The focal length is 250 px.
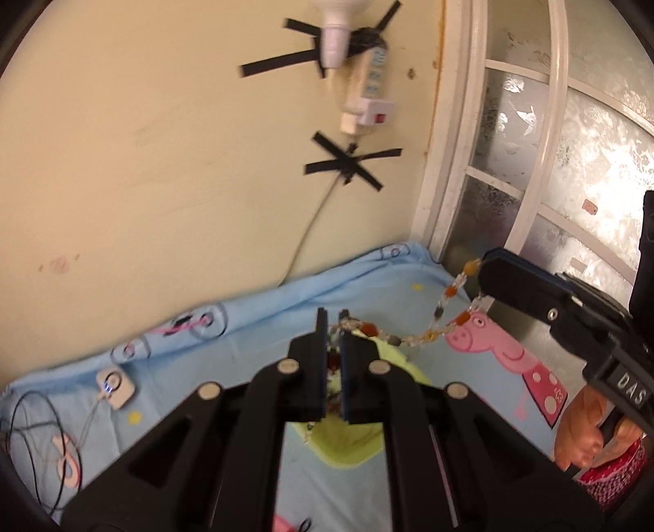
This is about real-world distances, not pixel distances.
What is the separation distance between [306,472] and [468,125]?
0.69 m

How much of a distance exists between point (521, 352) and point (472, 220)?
0.34 metres

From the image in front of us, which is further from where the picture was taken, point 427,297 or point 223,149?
point 427,297

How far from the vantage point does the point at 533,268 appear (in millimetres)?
82

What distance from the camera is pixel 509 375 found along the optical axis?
329 mm

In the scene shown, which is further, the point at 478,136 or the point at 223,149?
the point at 478,136

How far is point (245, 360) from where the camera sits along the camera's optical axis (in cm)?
36.1

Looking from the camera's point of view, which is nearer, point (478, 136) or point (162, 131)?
point (162, 131)

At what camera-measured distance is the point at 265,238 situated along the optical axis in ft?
1.34

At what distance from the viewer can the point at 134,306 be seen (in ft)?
1.01

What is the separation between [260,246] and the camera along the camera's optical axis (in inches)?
16.10

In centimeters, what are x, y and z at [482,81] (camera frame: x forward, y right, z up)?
(36.2, 32.7, 38.1)

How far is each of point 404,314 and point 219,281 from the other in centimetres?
34.1

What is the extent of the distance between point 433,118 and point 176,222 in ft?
1.81

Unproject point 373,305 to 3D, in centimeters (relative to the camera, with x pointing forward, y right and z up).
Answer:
(47.9, 8.5, -8.7)

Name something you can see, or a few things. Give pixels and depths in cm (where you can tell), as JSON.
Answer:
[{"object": "white charger", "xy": [115, 387]}, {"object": "blue cartoon-pig sheet", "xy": [254, 327], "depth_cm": 41.6}, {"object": "taped power strip", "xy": [368, 102], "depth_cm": 29.9}, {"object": "lime green tray", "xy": [352, 448], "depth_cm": 25.7}]

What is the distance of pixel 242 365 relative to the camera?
13.91 inches

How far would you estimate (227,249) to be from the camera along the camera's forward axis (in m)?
0.37
